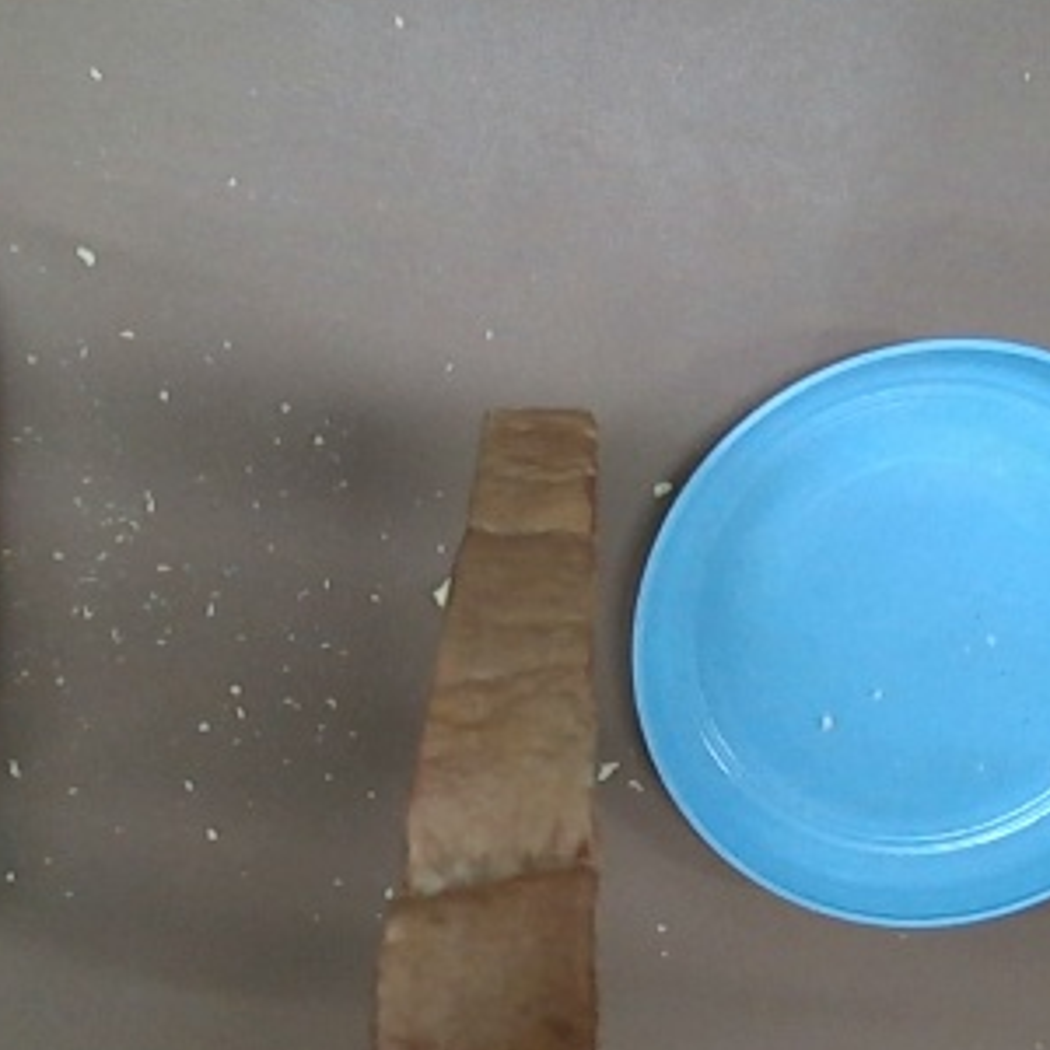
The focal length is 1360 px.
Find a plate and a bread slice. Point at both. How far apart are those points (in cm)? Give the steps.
Plate: at (939, 617), depth ≈ 45.1 cm
Bread slice: at (488, 1009), depth ≈ 11.6 cm
Gap in the image plane ≈ 12.7 cm
Depth gap = 45.1 − 11.6 = 33.5 cm
Distance = √(gap in the image plane² + depth gap²) = √(12.7² + 33.5²) = 35.8 cm
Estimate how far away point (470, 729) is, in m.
0.140
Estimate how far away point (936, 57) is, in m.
0.414
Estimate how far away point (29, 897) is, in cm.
47.5
